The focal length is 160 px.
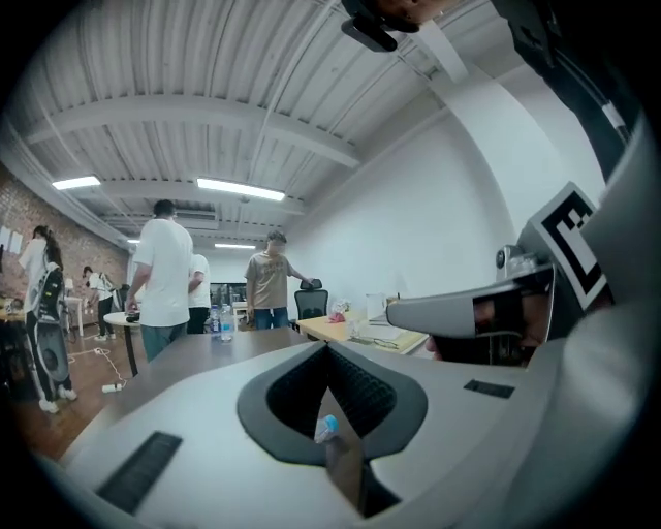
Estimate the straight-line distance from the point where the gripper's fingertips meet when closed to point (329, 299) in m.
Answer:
2.68

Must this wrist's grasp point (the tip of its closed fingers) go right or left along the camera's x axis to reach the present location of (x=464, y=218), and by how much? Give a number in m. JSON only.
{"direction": "right", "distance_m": 1.199}

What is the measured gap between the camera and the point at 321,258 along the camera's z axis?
300.4cm

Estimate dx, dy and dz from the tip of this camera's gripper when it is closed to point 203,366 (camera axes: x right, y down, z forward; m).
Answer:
(-0.513, 0.367, 0.350)

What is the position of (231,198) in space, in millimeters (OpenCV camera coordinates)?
(-1890, -1252, 2631)

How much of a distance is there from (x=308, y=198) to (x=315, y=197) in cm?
35.9

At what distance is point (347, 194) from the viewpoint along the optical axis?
2435 mm

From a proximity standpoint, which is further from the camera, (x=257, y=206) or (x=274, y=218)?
(x=274, y=218)

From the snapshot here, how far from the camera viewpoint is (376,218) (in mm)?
1948

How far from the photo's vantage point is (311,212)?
3.33 m

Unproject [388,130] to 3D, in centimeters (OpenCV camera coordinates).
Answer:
(78.1, -172.1, 158.8)

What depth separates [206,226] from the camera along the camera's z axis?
3.26 m

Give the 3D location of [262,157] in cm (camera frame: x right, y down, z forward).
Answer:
(-103.7, -166.2, 207.2)

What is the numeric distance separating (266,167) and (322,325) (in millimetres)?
2620

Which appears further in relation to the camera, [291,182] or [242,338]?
[291,182]

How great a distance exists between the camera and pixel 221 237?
165.33 inches

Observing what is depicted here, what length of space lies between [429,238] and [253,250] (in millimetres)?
4685

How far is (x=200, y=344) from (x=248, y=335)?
0.32m

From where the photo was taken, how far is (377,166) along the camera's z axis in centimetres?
191.0

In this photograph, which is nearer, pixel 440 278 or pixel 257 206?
pixel 440 278

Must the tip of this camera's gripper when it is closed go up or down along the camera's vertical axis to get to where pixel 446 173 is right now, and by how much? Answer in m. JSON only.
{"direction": "up", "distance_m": 0.939}

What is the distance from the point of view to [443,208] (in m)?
1.26

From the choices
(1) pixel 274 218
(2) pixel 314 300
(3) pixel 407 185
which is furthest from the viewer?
(1) pixel 274 218

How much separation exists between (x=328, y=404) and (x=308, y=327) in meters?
0.91

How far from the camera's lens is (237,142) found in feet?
5.45

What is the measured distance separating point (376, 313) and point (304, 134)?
2073mm

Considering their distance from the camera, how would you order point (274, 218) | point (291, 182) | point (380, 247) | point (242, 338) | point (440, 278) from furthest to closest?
point (274, 218), point (291, 182), point (380, 247), point (440, 278), point (242, 338)
